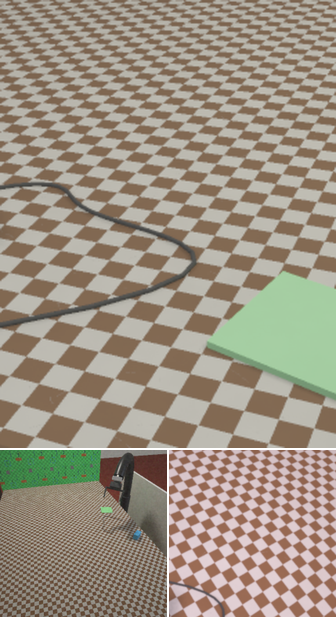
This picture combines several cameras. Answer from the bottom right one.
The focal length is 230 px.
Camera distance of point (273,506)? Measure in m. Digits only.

0.45

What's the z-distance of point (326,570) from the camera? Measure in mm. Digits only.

405

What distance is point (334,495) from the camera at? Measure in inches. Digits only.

20

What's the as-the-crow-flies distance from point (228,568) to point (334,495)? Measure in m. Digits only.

0.28

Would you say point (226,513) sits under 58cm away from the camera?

Yep

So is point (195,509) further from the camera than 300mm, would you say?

Yep

